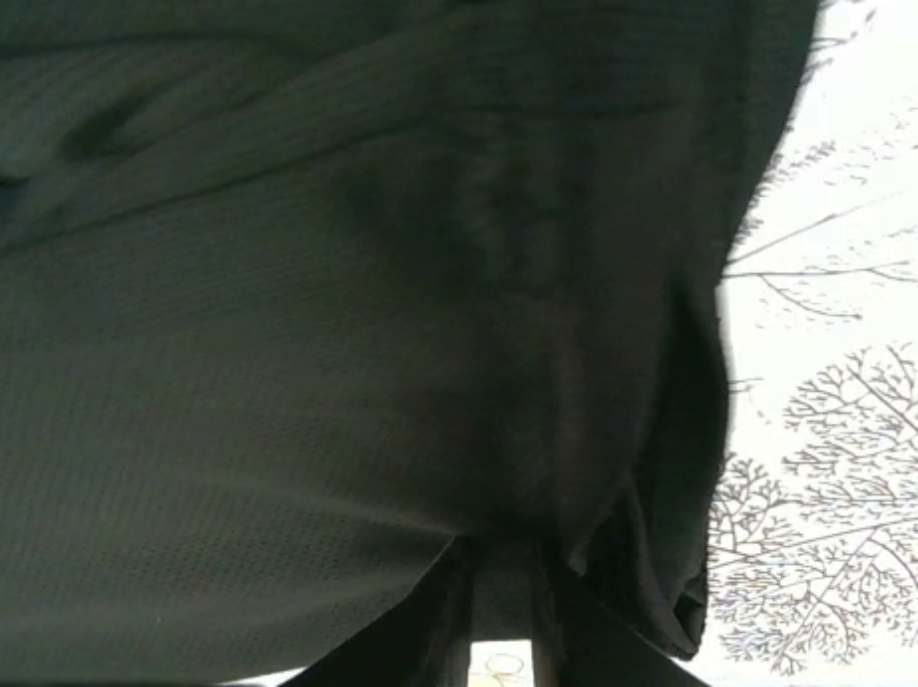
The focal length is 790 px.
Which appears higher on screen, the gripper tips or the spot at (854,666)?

The gripper tips

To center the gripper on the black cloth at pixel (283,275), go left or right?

Left

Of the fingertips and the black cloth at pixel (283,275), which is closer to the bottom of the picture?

The fingertips

